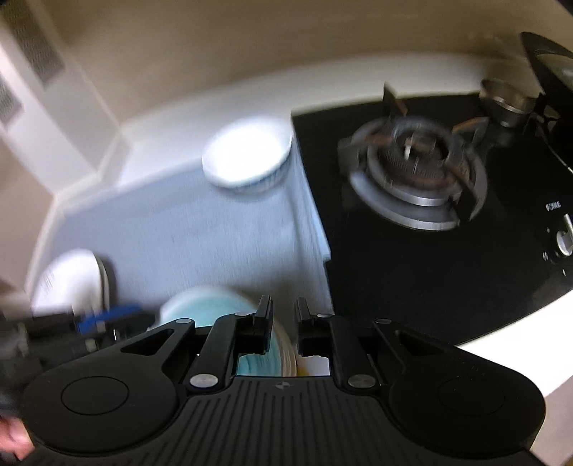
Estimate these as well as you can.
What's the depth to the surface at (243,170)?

Close to 33.0 cm.

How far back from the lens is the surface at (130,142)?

50.7 cm or so.

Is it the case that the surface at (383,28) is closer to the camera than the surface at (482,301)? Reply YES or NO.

NO

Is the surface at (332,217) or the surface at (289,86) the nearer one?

The surface at (332,217) is the nearer one.

